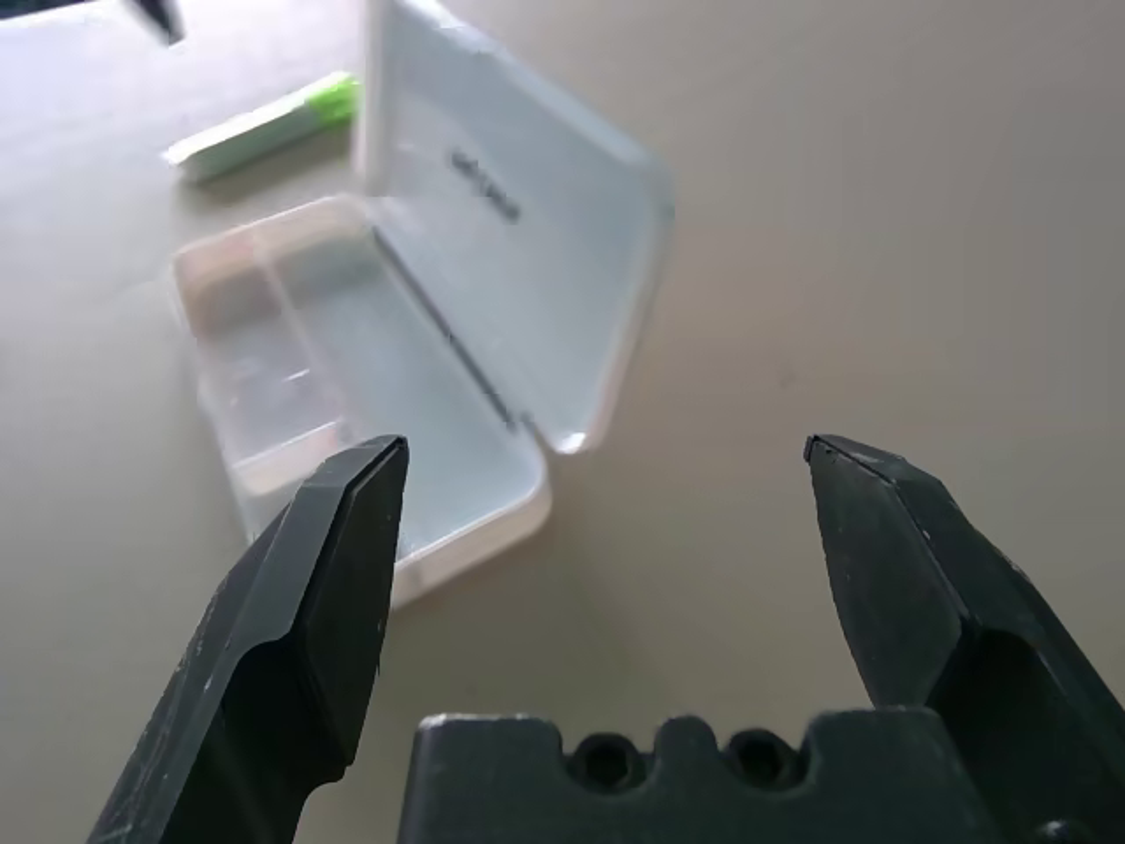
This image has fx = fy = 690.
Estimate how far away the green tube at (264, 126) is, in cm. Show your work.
Physical size: about 2.5 cm
Edges: (257, 110), (275, 152)
Apparent size = sqrt((275 - 257)^2 + (152 - 110)^2) = 46 px
Depth = focal length * physical size / apparent size = 690 * 2.5 / 46 = 37.5 cm
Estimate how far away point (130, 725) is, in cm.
17.9
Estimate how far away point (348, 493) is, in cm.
10.0
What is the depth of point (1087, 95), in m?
0.349
